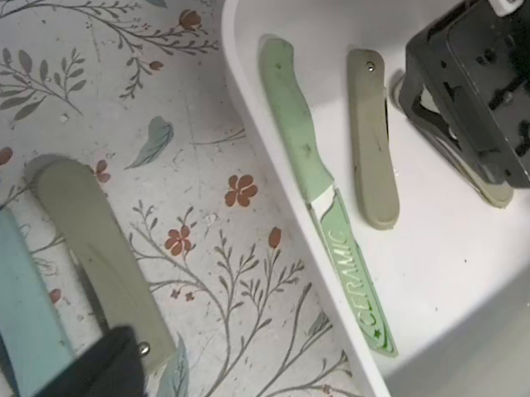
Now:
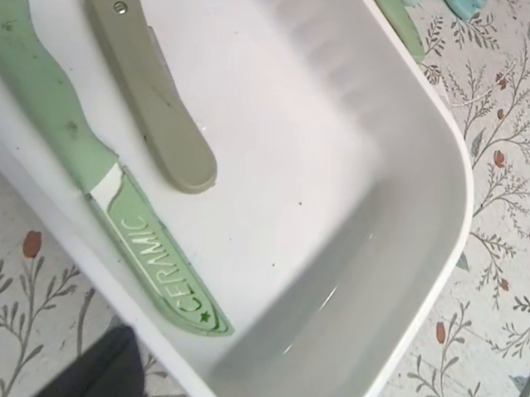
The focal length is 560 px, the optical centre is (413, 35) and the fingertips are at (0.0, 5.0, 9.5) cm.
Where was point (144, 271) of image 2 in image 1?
[338, 279]
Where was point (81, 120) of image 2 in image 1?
[314, 145]
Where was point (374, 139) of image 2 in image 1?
out of view
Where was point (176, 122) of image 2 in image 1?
[380, 164]
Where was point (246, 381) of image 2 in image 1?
out of view
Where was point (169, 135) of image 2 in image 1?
[373, 174]
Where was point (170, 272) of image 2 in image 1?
[357, 285]
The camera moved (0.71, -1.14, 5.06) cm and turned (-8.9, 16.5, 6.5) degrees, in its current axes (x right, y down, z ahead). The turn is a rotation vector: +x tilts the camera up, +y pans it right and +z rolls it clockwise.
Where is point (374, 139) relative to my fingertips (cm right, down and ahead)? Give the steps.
Match in image 1: out of view, so can't triangulate
Depth by eye ≈ 32.9 cm
Right of the camera ≈ -2.3 cm
Down from the camera ≈ 5.7 cm
From the fingertips = (right, down, depth) - fingertips = (-2.3, 5.7, 32.9) - (0.0, 5.0, 9.5) = (-2.3, 0.7, 23.4) cm
Between the fingers? no
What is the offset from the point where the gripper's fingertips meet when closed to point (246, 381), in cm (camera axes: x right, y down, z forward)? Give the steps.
Match in image 1: out of view, so can't triangulate
Depth by eye ≈ 25.3 cm
Right of the camera ≈ -7.6 cm
Down from the camera ≈ 14.7 cm
From the fingertips = (right, down, depth) - fingertips = (-7.6, 14.7, 25.3) - (0.0, 5.0, 9.5) = (-7.6, 9.7, 15.8) cm
Between the fingers? no
